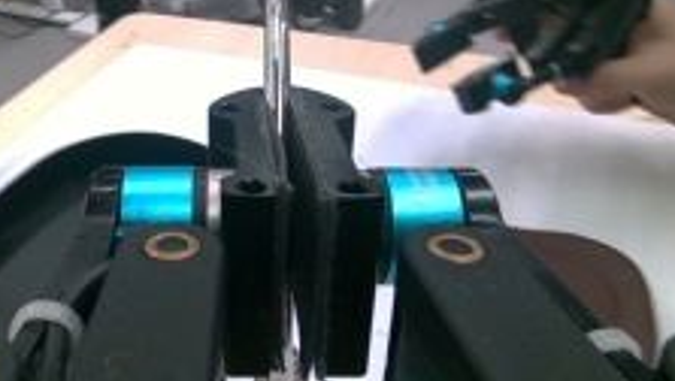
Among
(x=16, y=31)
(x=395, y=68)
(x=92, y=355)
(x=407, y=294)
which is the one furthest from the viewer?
(x=16, y=31)

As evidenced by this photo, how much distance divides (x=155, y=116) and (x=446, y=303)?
0.487 metres

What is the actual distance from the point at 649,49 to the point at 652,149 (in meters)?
0.114

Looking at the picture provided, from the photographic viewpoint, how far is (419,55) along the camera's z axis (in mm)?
455

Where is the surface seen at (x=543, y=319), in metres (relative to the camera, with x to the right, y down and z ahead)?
(0.019, 0.012, 0.067)

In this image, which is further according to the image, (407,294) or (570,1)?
(570,1)

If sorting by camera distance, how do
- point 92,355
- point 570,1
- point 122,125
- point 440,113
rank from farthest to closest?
point 440,113, point 122,125, point 570,1, point 92,355

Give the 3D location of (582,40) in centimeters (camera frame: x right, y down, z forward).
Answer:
(14.0, -8.8, 40.7)

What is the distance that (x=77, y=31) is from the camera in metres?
2.083

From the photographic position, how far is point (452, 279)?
0.071 m

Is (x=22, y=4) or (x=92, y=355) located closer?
(x=92, y=355)

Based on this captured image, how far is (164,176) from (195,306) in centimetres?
3.3

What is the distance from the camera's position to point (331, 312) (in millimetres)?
87

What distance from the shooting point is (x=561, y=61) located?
409 millimetres

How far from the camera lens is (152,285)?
0.065 m

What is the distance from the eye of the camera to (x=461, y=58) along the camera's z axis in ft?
2.058

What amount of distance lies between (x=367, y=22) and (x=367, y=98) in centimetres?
173.3

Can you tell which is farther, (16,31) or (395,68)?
(16,31)

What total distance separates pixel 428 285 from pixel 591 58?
0.375 m

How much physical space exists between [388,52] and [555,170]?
22.4 centimetres

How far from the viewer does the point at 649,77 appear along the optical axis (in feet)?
1.385

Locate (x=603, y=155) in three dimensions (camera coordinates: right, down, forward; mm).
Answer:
(184, -26, 504)

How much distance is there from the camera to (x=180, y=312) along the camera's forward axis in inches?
2.44
